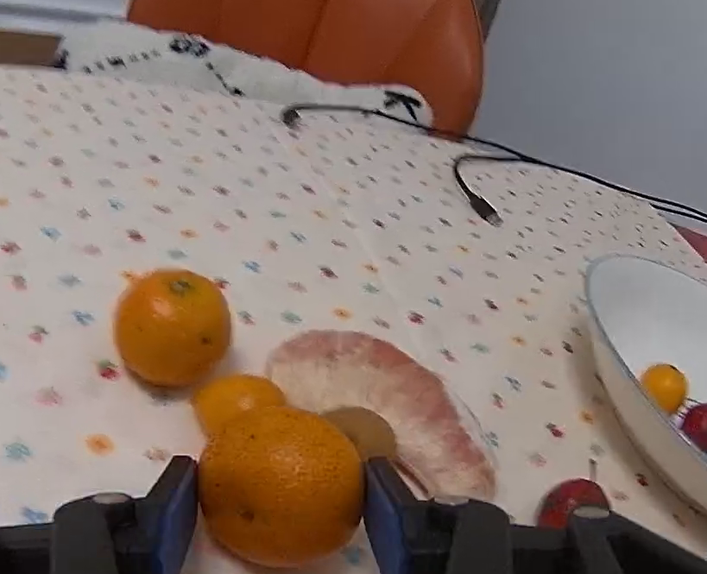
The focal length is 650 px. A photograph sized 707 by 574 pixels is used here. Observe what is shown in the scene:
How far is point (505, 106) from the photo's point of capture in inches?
65.95

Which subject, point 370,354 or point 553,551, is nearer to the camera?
point 553,551

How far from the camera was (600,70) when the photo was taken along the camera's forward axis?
1.353 m

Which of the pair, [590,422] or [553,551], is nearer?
[553,551]

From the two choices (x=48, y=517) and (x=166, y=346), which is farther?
(x=166, y=346)

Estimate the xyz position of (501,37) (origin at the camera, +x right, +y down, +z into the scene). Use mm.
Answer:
(434, -710, 1709)

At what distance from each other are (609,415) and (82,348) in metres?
0.228

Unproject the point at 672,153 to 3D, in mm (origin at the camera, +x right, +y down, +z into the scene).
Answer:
(642, -271, 1160)

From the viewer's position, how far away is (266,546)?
135mm

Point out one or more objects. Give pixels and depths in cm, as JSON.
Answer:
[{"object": "big round orange", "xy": [280, 497], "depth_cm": 13.3}]

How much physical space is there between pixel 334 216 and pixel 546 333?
0.130m

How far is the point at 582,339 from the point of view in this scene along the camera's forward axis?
0.331m

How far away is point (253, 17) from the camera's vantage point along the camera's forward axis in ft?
2.705

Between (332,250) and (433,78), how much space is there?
564 millimetres

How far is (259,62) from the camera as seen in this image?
770mm

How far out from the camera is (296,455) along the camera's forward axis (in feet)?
0.448

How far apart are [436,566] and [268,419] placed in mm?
57

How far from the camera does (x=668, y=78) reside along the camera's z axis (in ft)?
3.828
